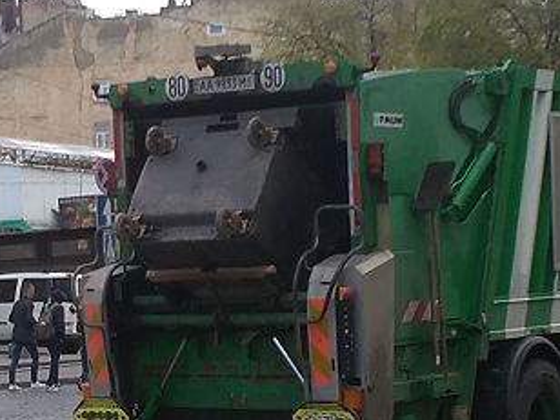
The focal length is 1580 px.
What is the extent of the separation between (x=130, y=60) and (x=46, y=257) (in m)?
32.8

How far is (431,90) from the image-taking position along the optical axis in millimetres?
11229

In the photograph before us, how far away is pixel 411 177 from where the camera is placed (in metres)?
10.9

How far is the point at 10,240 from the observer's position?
40114 mm

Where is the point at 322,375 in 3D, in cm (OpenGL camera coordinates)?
(28, -108, -1033)

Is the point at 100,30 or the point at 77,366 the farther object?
the point at 100,30

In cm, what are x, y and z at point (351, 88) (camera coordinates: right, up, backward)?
(49, 82, -1067)

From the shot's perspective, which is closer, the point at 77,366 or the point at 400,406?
the point at 400,406

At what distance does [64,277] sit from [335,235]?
960 inches

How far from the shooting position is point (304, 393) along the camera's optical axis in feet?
34.8

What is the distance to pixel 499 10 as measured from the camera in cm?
4008

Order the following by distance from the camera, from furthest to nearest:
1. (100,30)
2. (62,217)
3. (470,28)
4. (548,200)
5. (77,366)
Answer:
(100,30), (62,217), (470,28), (77,366), (548,200)

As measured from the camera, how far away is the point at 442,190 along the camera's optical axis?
10.9m

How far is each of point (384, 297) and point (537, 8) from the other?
3049 cm

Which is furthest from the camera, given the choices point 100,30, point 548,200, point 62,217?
point 100,30

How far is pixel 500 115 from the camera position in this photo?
1167 cm

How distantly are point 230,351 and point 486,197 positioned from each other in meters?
2.19

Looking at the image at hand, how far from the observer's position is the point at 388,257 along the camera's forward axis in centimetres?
1050

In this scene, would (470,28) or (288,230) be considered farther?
(470,28)

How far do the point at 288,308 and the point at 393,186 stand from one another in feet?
3.63

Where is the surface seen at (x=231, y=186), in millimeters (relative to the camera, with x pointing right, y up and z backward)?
(-332, 163, -10856)

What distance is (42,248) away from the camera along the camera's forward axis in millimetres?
39906

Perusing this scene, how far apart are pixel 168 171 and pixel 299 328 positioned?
160 centimetres
